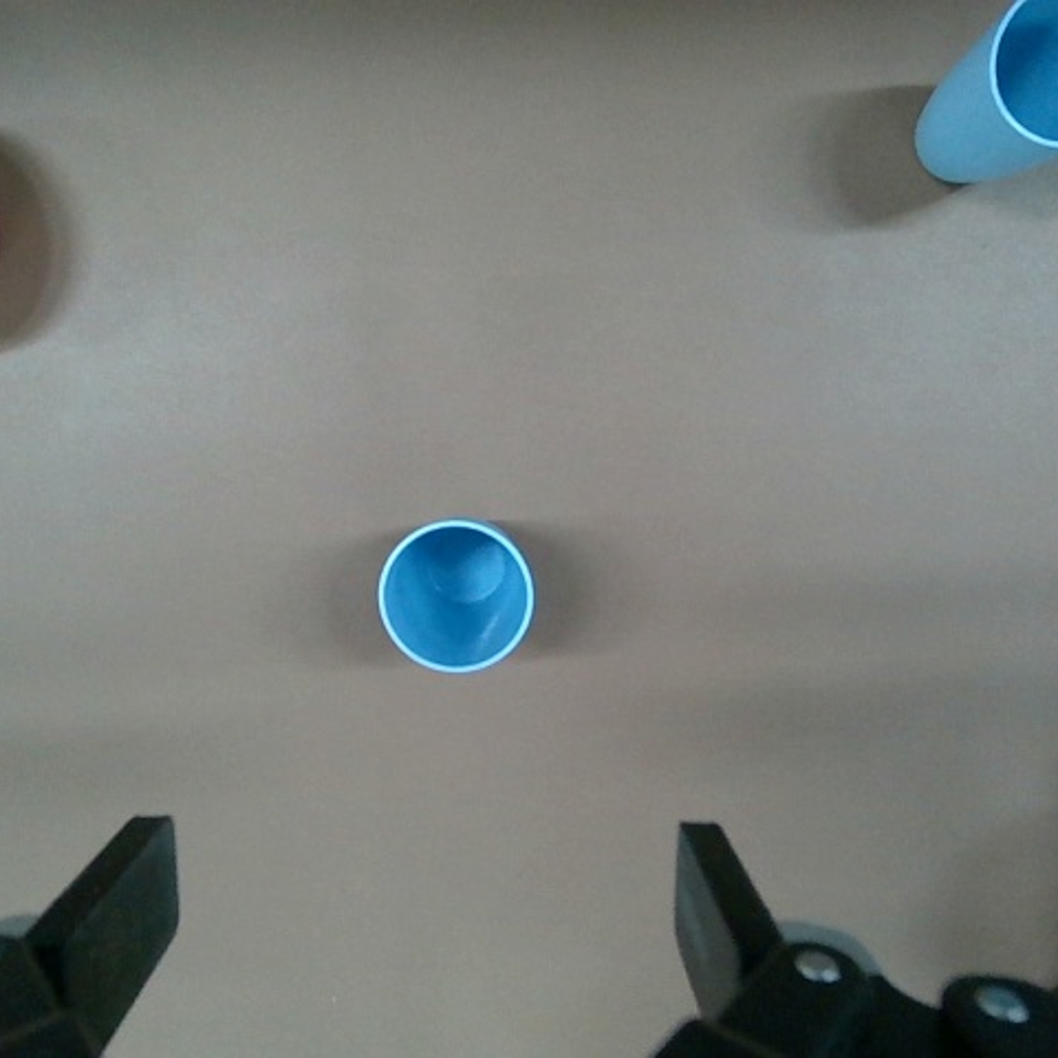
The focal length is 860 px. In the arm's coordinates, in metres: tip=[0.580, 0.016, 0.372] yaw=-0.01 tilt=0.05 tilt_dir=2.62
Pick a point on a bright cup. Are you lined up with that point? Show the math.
Bright cup: pixel (457, 583)
Going straight down, the gripper lands at: (491, 571)
Gap right in the picture ≈ -0.022 m
Gap up in the picture ≈ -0.007 m
Picture right, in the arm's axes = (cos(yaw), sin(yaw)) = (cos(-0.01), sin(-0.01)) = (1.000, -0.010)
Picture up, in the arm's axes = (-sin(yaw), cos(yaw)) = (0.010, 1.000)
Move = gap right × picture right + gap up × picture up = -0.022 × (1.000, -0.010) + (-0.007) × (0.010, 1.000) = (-0.022, -0.007) m
Target = tip + move = (0.580, 0.016) + (-0.022, -0.007) = (0.558, 0.009) m
Length of the move = √((-0.022)² + (-0.007)²) = 0.023 m
Lined up (within 0.02 m)? 0.023 ≥ 0.02, so no
